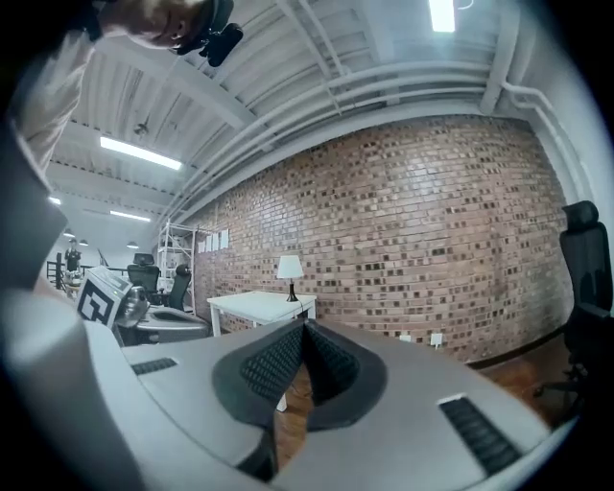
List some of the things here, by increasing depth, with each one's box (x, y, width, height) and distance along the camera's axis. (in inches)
- white table lamp: [277, 255, 26, 47], 42.3 in
- white paper sheet: [220, 229, 9, 20], 80.5 in

